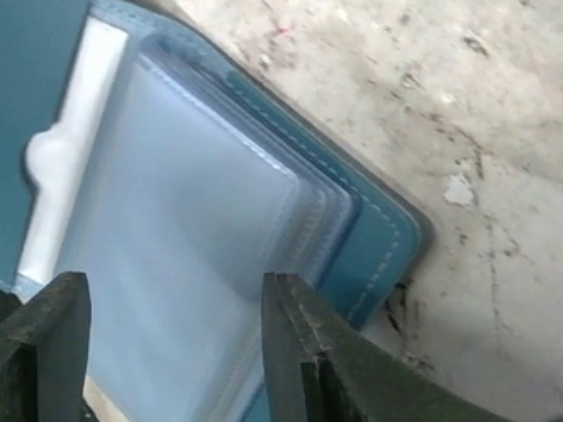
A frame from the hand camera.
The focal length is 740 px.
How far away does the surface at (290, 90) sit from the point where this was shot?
16.3cm.
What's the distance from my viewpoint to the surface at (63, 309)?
11.7cm.
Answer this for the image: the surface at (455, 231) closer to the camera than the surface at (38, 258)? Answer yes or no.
Yes.
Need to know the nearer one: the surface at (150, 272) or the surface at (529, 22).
The surface at (529, 22).
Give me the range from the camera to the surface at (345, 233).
15.2cm.
